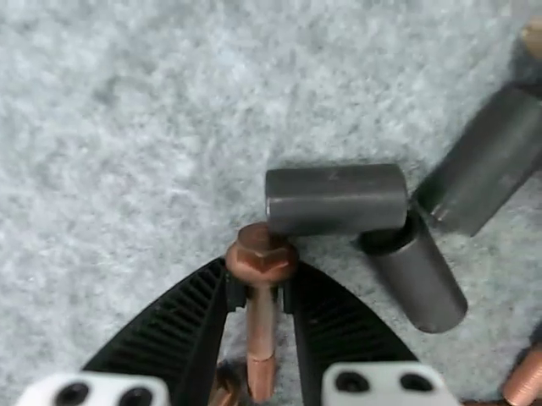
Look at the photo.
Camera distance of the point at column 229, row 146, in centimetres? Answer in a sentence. The point at column 229, row 146 has a depth from the camera of 10.8 cm.
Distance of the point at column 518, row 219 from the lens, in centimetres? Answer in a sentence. From the viewpoint of this photo, the point at column 518, row 219 is 11.3 cm away.
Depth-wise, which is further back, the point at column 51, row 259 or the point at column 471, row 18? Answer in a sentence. In terms of distance to the camera, between the point at column 51, row 259 and the point at column 471, row 18 the larger belongs to the point at column 51, row 259.
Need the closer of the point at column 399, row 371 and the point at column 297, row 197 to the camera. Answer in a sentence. Between the point at column 297, row 197 and the point at column 399, row 371, the nearer to the camera turns out to be the point at column 399, row 371.
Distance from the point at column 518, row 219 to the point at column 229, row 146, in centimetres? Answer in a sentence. The straight-line distance between the point at column 229, row 146 and the point at column 518, row 219 is 8.7 cm.
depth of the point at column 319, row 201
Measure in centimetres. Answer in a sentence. Seen from the camera, the point at column 319, row 201 lies at a depth of 10.2 cm.
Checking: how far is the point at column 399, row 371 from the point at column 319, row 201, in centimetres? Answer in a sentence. From the point at column 399, row 371 to the point at column 319, row 201 it is 4.4 cm.
